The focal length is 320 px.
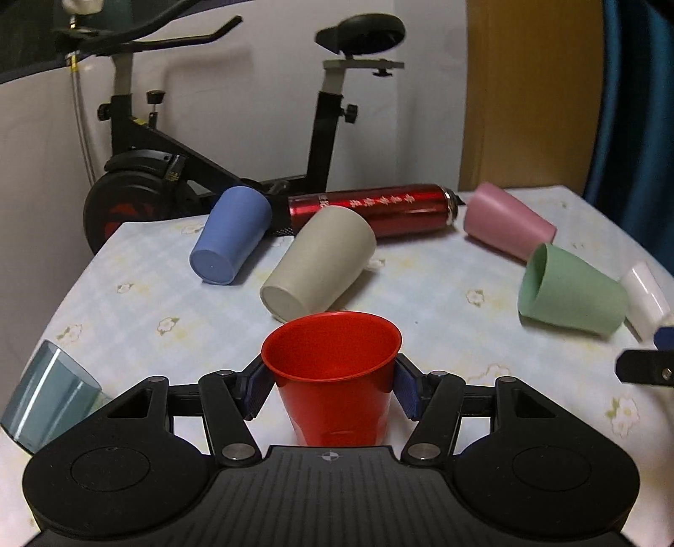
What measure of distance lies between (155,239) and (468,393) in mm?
453

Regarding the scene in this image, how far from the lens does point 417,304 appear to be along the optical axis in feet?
0.916

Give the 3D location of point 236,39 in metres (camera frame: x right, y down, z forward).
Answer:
(-0.308, -0.775, 0.744)

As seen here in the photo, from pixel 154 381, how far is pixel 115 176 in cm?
89.2

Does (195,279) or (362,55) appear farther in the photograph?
(362,55)

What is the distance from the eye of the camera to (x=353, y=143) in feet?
3.361

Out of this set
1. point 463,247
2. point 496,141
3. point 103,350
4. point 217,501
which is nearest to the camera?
point 217,501

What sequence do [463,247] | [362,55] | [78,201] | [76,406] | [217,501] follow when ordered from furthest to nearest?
[78,201] > [362,55] > [463,247] > [76,406] > [217,501]

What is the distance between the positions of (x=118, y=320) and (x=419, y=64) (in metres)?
0.848

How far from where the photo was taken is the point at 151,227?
0.444 metres

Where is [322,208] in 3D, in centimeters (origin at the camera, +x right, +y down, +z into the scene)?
(-1.1, -6.9, 28.9)

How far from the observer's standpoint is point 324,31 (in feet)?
1.853

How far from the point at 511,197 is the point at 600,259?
17.5 centimetres

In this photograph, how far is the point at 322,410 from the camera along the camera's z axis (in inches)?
4.60

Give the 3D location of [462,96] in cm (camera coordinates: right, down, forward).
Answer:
(24.6, -35.7, 49.0)

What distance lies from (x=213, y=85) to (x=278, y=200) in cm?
79.6

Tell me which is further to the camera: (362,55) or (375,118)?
(375,118)

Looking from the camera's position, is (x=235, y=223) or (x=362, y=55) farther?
(x=362, y=55)

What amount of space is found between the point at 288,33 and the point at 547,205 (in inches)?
34.80

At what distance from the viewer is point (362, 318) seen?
15.3 centimetres

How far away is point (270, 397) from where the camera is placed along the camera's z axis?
21.1 cm

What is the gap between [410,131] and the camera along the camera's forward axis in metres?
0.862

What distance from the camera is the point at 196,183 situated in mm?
815
